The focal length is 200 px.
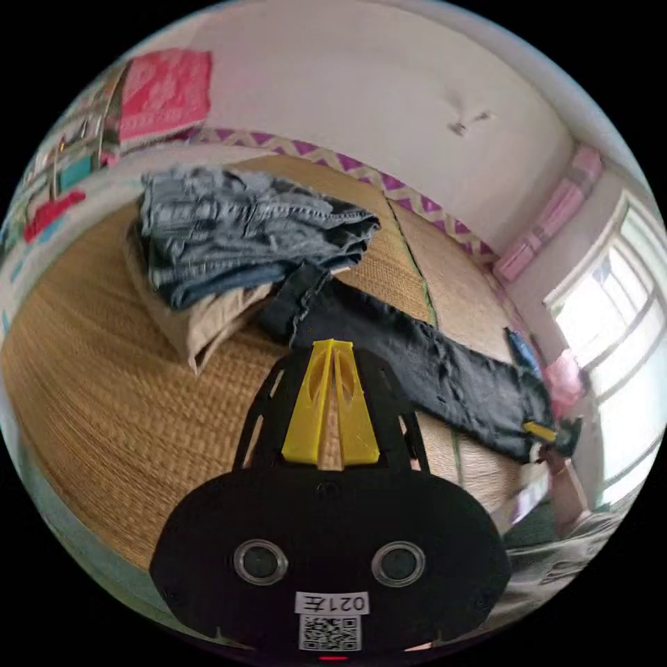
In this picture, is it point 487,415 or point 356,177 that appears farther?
point 356,177

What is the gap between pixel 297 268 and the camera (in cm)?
34.7

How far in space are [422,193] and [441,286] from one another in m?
1.57

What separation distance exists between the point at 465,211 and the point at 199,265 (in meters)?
2.52

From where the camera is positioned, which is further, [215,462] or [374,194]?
[374,194]

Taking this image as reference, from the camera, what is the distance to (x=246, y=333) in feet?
0.97

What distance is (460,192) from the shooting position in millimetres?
1448

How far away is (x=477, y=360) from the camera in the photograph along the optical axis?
1.794 ft

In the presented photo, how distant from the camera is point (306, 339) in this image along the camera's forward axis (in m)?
0.32

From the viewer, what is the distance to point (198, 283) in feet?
0.76

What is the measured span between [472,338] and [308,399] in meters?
0.76

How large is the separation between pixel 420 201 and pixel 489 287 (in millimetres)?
1117

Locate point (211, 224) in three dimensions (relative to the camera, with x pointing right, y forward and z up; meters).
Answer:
(-0.152, 0.189, 0.144)

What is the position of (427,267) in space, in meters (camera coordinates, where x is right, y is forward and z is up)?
(0.435, 0.817, 0.342)

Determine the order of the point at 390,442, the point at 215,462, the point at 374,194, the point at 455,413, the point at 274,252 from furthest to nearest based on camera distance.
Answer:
the point at 374,194, the point at 455,413, the point at 274,252, the point at 215,462, the point at 390,442

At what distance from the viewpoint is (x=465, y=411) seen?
0.39 meters

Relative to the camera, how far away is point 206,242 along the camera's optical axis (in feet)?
0.66

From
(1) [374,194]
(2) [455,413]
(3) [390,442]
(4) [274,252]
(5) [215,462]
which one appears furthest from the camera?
(1) [374,194]

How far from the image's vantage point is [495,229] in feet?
5.40

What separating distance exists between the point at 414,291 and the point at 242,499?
652 millimetres

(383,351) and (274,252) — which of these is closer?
(274,252)

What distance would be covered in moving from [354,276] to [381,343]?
0.21m

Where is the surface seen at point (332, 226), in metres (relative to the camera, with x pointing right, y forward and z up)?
(-0.003, 0.349, 0.226)
